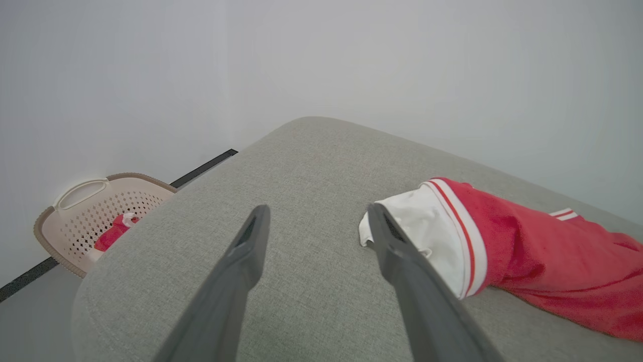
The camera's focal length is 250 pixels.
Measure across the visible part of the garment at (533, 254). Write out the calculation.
Real size ≈ 8.4 cm
Opposite edges: (522, 298), (545, 213)
Size in the image = √((545 - 522)² + (298 - 213)²) = 88 px
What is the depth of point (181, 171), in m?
0.81
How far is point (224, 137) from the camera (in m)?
0.94
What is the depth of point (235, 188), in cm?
31.3
